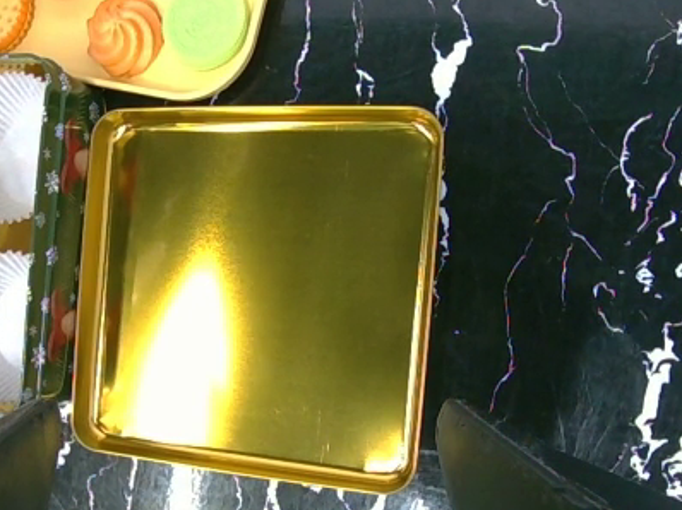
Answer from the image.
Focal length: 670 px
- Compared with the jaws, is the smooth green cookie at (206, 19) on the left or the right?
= left
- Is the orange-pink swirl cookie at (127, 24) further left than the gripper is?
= Yes.
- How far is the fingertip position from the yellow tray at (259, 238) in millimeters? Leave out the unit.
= 191
